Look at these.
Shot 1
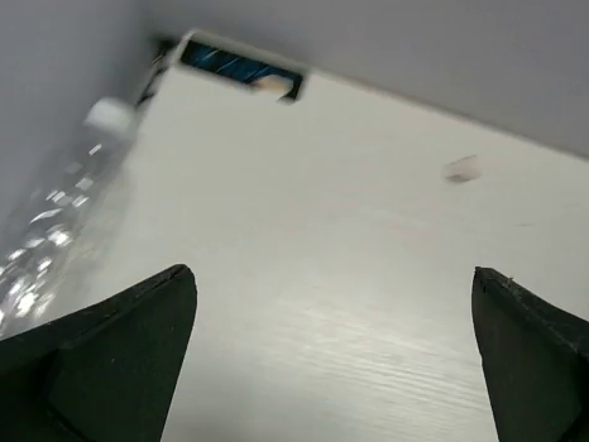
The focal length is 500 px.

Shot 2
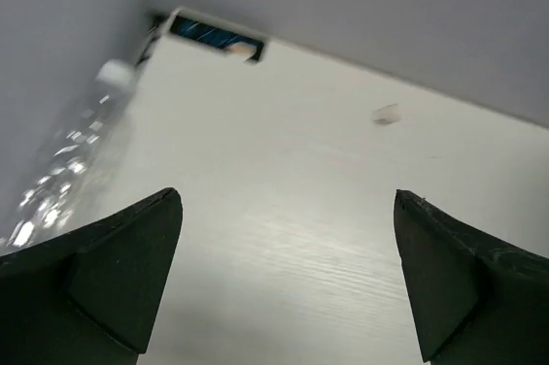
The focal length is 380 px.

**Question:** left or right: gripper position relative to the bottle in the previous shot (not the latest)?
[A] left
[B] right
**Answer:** [B]

